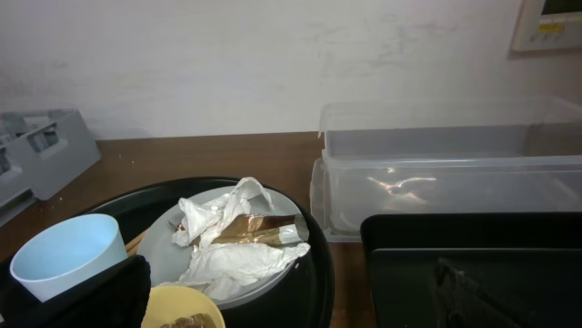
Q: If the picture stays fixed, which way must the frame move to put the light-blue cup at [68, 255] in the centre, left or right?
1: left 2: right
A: 1
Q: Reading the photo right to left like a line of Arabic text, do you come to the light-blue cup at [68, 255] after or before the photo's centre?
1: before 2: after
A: 2
